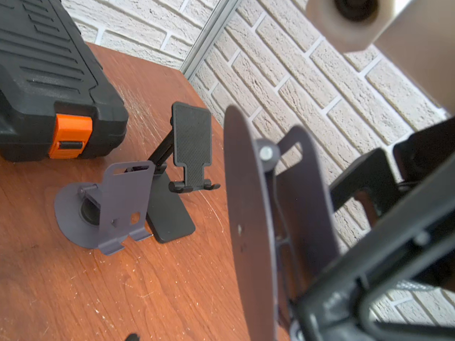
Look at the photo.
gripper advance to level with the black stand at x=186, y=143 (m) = 0.22
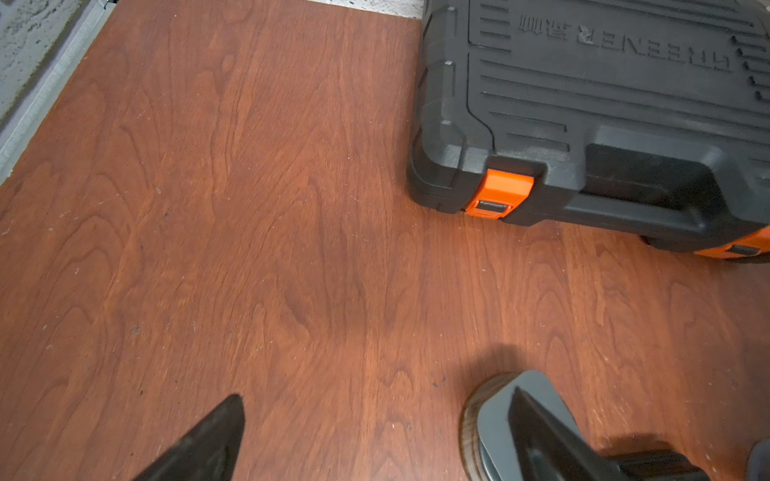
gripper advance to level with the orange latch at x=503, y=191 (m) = 0.14
